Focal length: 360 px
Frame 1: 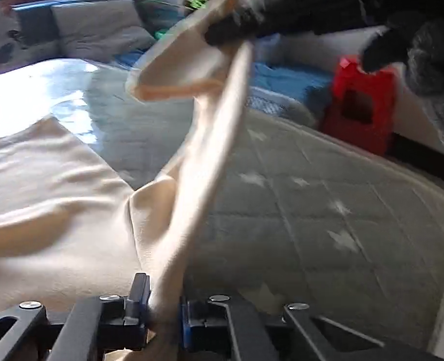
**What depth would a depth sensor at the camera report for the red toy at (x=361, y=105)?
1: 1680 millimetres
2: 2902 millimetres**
1: 1680 millimetres

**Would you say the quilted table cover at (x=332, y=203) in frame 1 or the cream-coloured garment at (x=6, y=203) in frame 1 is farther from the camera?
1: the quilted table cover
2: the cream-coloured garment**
1: the quilted table cover

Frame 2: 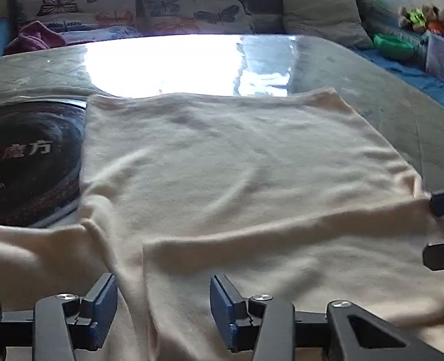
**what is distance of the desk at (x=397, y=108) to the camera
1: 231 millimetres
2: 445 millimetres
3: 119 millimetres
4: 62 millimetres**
2: 445 millimetres

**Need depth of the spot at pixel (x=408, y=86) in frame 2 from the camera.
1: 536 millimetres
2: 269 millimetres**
1: 536 millimetres

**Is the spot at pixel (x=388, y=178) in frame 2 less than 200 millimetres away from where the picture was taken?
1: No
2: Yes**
1: No

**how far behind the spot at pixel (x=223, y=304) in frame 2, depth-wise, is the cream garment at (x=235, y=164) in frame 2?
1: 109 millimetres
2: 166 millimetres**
2: 166 millimetres

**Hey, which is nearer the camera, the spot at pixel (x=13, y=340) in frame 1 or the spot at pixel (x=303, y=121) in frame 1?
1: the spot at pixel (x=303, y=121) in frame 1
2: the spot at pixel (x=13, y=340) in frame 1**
2: the spot at pixel (x=13, y=340) in frame 1

